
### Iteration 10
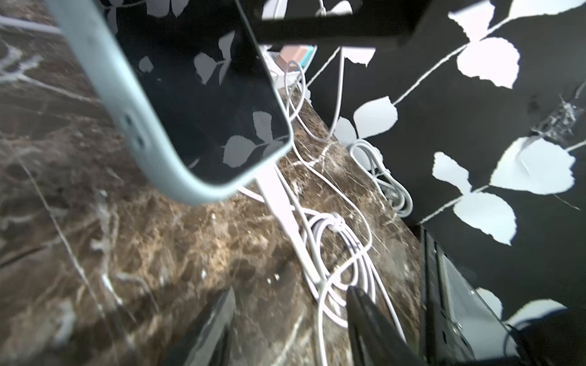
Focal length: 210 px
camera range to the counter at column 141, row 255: 4 inches
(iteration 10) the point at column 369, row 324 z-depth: 3 inches

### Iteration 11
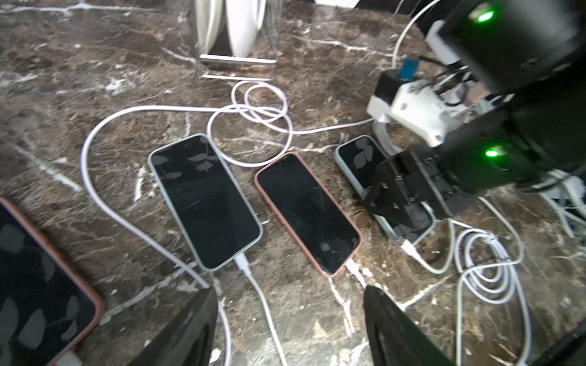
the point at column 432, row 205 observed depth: 7 inches
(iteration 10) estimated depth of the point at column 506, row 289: 16 inches

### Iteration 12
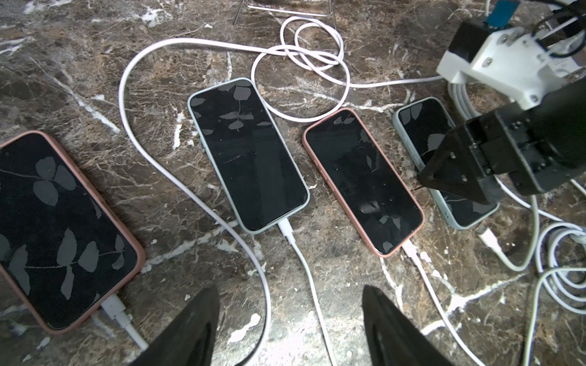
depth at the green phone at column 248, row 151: 8 inches
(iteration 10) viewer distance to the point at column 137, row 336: 4 inches

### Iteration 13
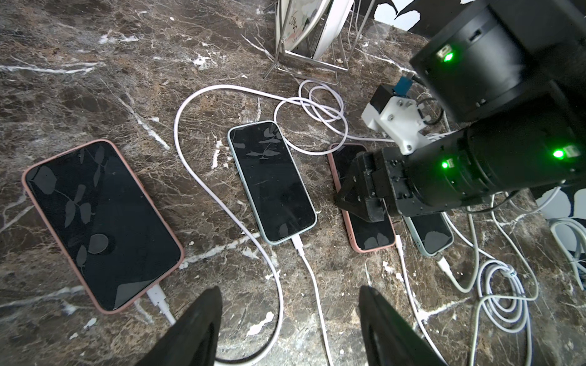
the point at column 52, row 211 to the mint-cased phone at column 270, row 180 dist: 8 inches
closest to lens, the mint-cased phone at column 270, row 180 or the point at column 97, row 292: the point at column 97, row 292

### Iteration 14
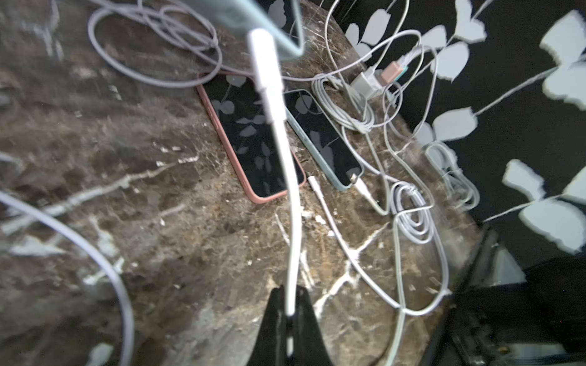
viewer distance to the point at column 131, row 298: 5 inches

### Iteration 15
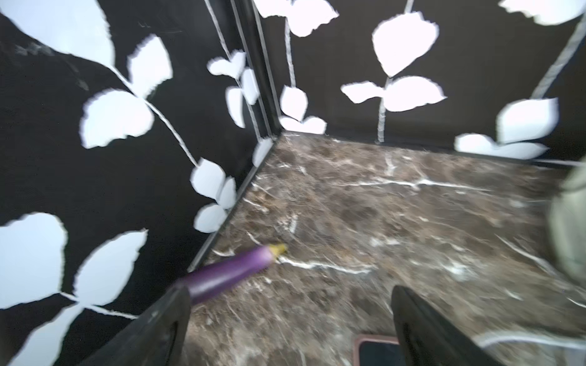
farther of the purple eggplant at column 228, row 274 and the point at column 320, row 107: the point at column 320, row 107
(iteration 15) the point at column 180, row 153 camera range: 14 inches
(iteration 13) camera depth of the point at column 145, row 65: 11 inches
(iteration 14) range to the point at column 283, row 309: 3 inches
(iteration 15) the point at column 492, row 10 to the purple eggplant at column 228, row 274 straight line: 21 inches
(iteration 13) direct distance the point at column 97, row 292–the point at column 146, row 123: 7 inches
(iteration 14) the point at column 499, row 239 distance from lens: 20 inches
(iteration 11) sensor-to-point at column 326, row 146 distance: 13 inches
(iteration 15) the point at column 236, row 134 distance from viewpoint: 20 inches
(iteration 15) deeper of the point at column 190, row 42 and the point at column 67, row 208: the point at column 190, row 42
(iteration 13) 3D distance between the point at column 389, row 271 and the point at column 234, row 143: 10 inches
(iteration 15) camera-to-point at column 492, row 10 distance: 12 inches
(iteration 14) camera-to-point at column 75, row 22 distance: 7 inches
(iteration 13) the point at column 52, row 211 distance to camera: 7 inches
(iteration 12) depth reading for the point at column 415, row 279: 9 inches
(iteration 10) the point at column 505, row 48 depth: 13 inches
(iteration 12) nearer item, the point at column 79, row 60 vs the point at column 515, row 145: the point at column 515, row 145
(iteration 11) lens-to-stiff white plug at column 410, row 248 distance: 11 inches
